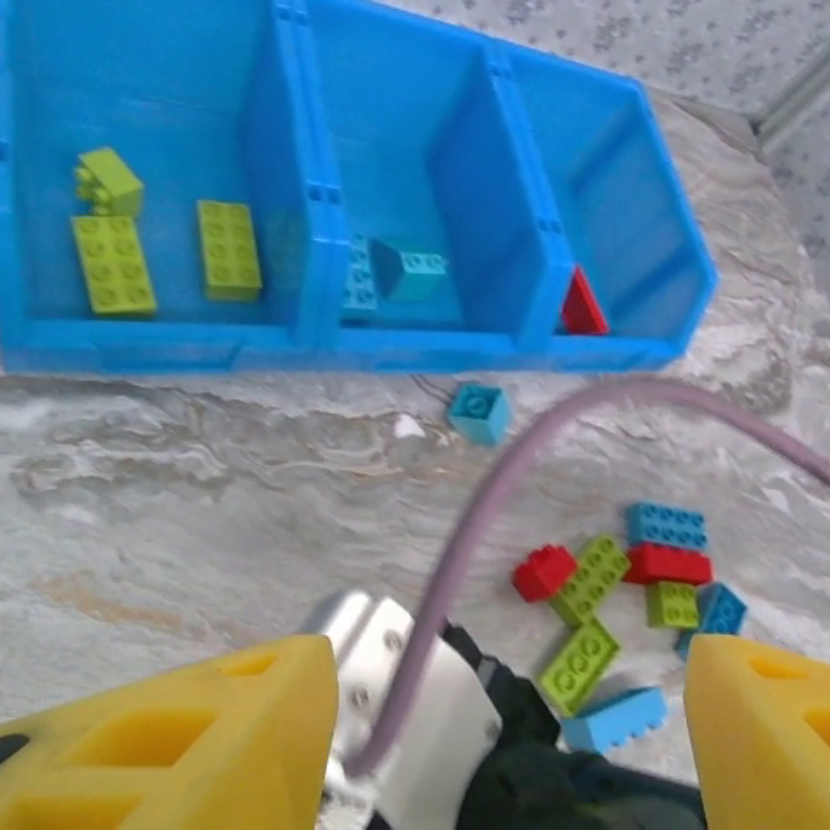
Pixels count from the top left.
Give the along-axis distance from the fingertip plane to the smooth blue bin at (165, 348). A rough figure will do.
About 27 cm
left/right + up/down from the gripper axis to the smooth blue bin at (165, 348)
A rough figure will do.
18 cm to the left / 5 cm down
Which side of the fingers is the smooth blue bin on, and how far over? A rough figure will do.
18 cm to the left
